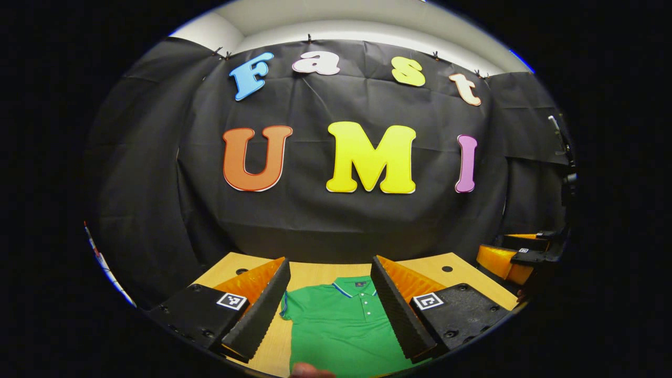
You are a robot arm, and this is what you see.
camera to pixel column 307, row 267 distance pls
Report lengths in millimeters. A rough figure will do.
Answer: The estimated depth of pixel column 307, row 267 from the camera is 567 mm.
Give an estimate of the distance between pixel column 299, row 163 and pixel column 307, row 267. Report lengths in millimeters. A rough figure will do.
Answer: The real-world distance between pixel column 299, row 163 and pixel column 307, row 267 is approximately 435 mm.
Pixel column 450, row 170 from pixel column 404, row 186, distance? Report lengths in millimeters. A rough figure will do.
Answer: Taking depth into account, pixel column 450, row 170 and pixel column 404, row 186 are 228 mm apart.
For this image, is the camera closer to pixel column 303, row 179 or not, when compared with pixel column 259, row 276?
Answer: no
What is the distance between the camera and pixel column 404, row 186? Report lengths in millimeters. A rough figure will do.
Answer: The distance between the lens and pixel column 404, row 186 is 581 mm.
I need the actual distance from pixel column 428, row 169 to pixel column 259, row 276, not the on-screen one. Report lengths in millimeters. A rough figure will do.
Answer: From pixel column 428, row 169 to pixel column 259, row 276 it is 668 mm.
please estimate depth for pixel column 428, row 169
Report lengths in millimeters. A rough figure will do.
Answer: From the lens, pixel column 428, row 169 is about 588 mm away.
